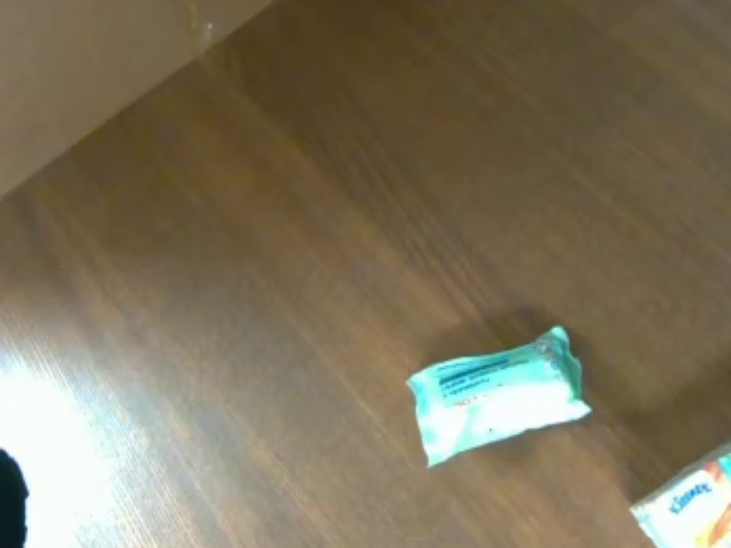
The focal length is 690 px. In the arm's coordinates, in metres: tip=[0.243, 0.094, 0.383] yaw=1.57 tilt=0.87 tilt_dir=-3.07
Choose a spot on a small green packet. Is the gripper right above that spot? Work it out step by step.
Small green packet: pixel (492, 397)
Where the gripper would land: (455, 532)
Gap right in the image ≈ 0.027 m
Gap up in the image ≈ 0.082 m
Image right, in the arm's axes = (cos(yaw), sin(yaw)) = (cos(1.57), sin(1.57)) = (0.001, 1.000)
Image up, in the arm's axes = (-sin(yaw), cos(yaw)) = (-1.000, 0.001)
Move = gap right * image right + gap up * image up = 0.027 * (0.001, 1.000) + 0.082 * (-1.000, 0.001) = (-0.082, 0.027) m
New position = tip + move = (0.243, 0.094) + (-0.082, 0.027) = (0.161, 0.121) m
Distance to move = sqrt((-0.082)^2 + 0.027^2) = 0.086 m
Lined up (within 0.02 m)? 0.086 >= 0.02, so no
